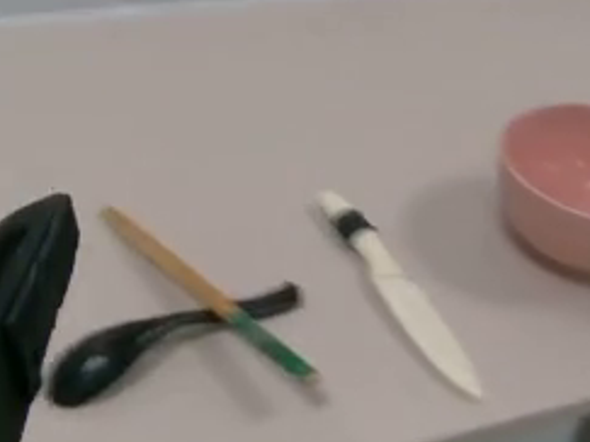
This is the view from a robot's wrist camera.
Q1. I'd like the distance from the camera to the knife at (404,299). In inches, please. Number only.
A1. 20.4

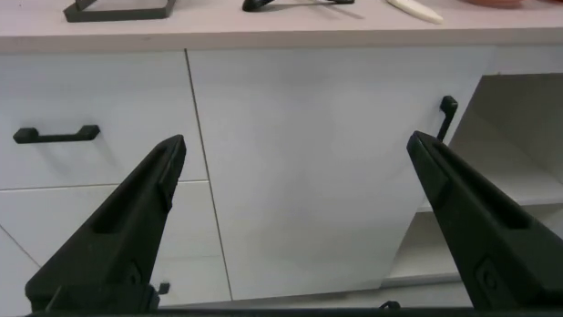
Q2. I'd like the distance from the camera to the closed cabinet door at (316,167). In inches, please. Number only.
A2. 19.1

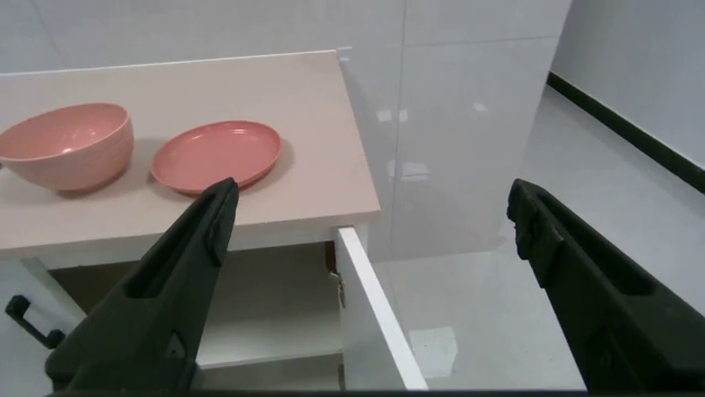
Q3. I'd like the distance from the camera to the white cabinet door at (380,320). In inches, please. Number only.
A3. 12.7

